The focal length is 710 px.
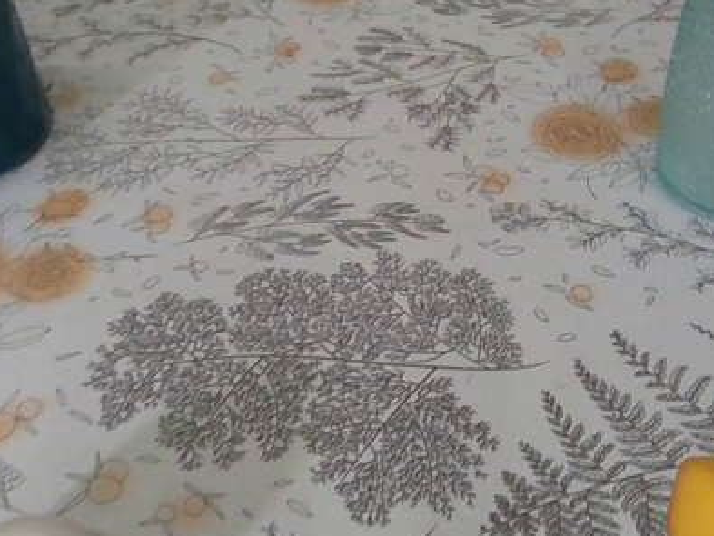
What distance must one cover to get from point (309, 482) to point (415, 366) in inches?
2.20

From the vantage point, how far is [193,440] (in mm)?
238

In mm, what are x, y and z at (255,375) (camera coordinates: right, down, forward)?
(-37, 38, 254)

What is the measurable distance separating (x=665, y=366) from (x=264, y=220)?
0.534 ft

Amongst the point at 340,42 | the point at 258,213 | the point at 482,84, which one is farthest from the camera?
the point at 340,42

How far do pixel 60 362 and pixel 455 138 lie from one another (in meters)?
0.20

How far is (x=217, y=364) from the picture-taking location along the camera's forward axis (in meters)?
0.26

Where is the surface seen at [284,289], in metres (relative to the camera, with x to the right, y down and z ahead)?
(-0.029, 0.008, 0.278)

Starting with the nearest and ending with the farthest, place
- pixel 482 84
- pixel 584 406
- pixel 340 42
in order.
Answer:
1. pixel 584 406
2. pixel 482 84
3. pixel 340 42

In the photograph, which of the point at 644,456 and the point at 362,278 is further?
the point at 362,278

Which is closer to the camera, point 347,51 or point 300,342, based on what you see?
point 300,342

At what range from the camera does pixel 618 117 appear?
1.114ft

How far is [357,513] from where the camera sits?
22.4cm

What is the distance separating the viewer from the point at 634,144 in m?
0.33

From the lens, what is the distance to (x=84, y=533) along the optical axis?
8.01 inches

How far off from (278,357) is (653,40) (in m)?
0.27

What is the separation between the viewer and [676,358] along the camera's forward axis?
0.846 feet

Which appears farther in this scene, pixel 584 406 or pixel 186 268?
pixel 186 268

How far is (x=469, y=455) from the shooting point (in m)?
0.23

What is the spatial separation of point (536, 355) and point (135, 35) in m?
0.28

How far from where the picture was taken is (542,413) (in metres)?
0.24

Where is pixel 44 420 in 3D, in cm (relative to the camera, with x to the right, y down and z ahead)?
(-10.9, 5.3, 24.2)
